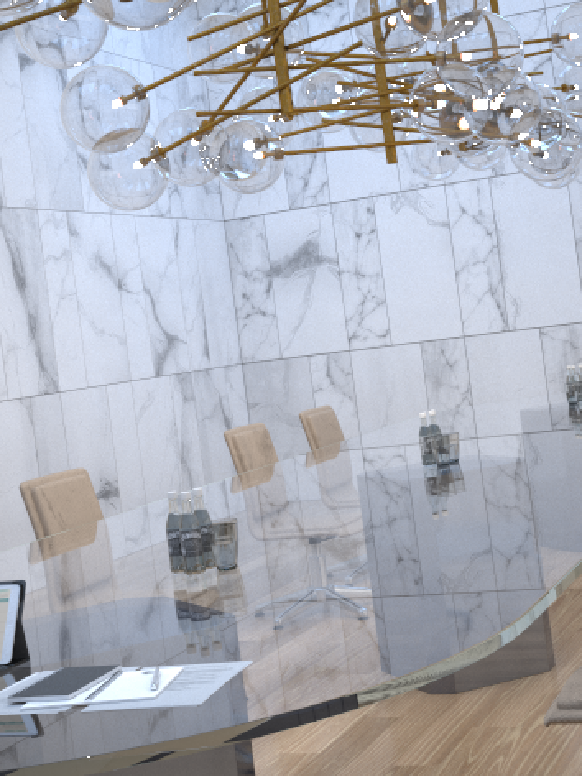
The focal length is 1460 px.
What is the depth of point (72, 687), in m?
2.612
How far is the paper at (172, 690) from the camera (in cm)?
254.1
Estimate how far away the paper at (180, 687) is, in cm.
254.1
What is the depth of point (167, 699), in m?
2.540
